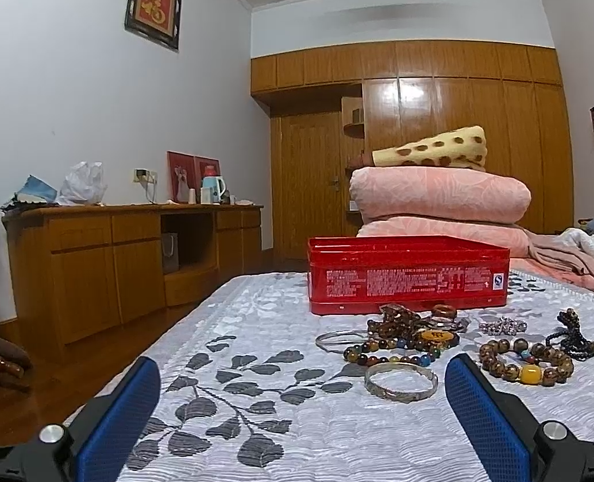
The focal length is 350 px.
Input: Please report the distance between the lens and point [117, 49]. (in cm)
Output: 198 centimeters.
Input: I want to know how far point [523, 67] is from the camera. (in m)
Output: 2.89 meters.
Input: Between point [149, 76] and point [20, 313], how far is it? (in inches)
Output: 75 inches.
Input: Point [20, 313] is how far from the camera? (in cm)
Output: 137 centimeters.
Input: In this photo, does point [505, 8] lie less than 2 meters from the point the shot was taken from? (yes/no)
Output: No.
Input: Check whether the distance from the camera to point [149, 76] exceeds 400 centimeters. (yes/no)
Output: No.
